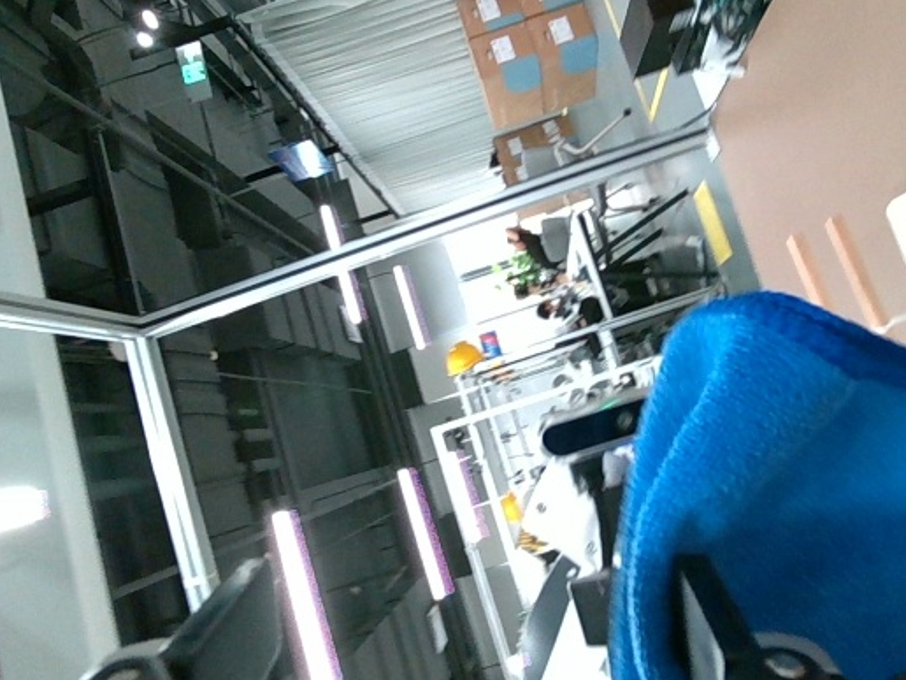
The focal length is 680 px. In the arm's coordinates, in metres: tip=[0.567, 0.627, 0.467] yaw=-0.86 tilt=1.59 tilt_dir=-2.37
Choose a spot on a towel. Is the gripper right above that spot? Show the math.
Towel: at (829, 496)
Where the gripper would land: (624, 522)
Offset right in the picture ≈ -0.001 m
Offset up in the picture ≈ 0.016 m
Picture right, in the arm's axes = (cos(yaw), sin(yaw)) = (cos(-0.86), sin(-0.86)) = (0.652, -0.758)
Picture up, in the arm's axes = (-sin(yaw), cos(yaw)) = (0.758, 0.652)
Move = offset right × picture right + offset up × picture up = -0.001 × (0.652, -0.758) + 0.016 × (0.758, 0.652) = (0.011, 0.011) m
Target = tip + move = (0.567, 0.627) + (0.011, 0.011) = (0.578, 0.638) m
Distance to move = √(0.011² + 0.011²) = 0.016 m
Lined up (within 0.02 m)? 0.016 < 0.02, so yes
